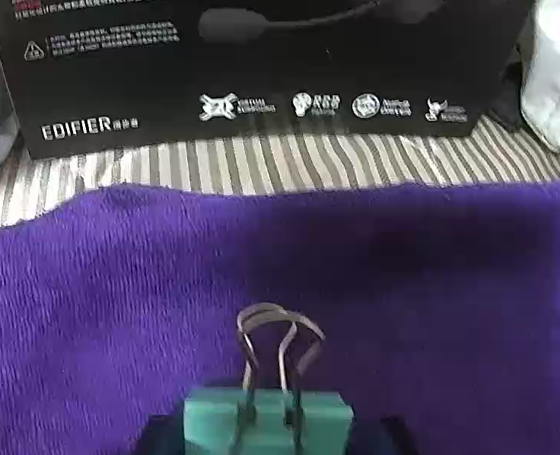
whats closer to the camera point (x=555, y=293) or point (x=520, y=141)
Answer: Point (x=555, y=293)
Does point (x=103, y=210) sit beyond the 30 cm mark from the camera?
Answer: No
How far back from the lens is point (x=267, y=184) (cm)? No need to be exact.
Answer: 19 cm
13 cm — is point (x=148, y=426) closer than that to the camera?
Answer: Yes
